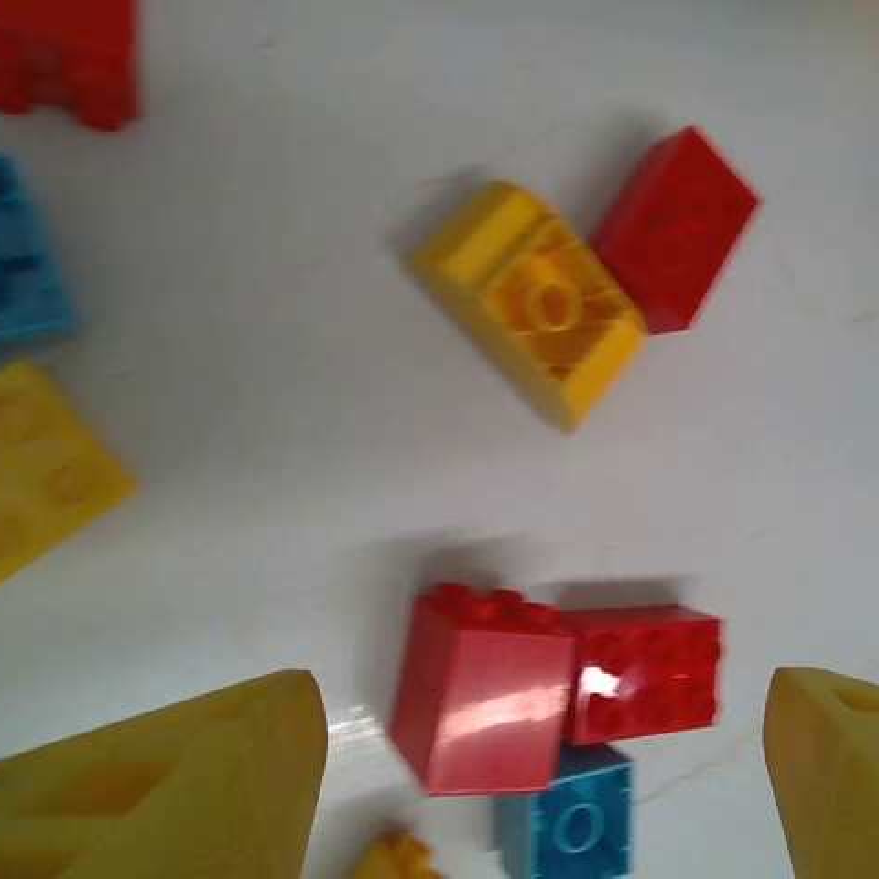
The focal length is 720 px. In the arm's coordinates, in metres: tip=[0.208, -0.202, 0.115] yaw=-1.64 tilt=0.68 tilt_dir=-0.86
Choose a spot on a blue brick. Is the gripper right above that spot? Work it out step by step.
Blue brick: at (4, 284)
Spot straight below the gripper: (345, 583)
Error right in the image ≈ -0.068 m
Error up in the image ≈ 0.064 m
Image right, in the arm's axes = (cos(yaw), sin(yaw)) = (cos(-1.64), sin(-1.64)) = (-0.069, -0.998)
Image up, in the arm's axes = (-sin(yaw), cos(yaw)) = (0.998, -0.069)
Move = error right * image right + error up * image up = -0.068 * (-0.069, -0.998) + 0.064 * (0.998, -0.069) = (0.069, 0.063) m
New position = tip + move = (0.208, -0.202) + (0.069, 0.063) = (0.277, -0.139) m
Length of the move = sqrt(0.069^2 + 0.063^2) = 0.093 m
Lined up (within 0.02 m)? 0.093 >= 0.02, so no
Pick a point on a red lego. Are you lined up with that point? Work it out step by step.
Red lego: at (667, 237)
Spot straight below the gripper: (345, 583)
Error right in the image ≈ 0.082 m
Error up in the image ≈ 0.091 m
Image right, in the arm's axes = (cos(yaw), sin(yaw)) = (cos(-1.64), sin(-1.64)) = (-0.069, -0.998)
Image up, in the arm's axes = (-sin(yaw), cos(yaw)) = (0.998, -0.069)
Move = error right * image right + error up * image up = 0.082 * (-0.069, -0.998) + 0.091 * (0.998, -0.069) = (0.085, -0.088) m
New position = tip + move = (0.208, -0.202) + (0.085, -0.088) = (0.293, -0.290) m
Length of the move = sqrt(0.085^2 + (-0.088)^2) = 0.122 m
Lined up (within 0.02 m)? 0.122 >= 0.02, so no
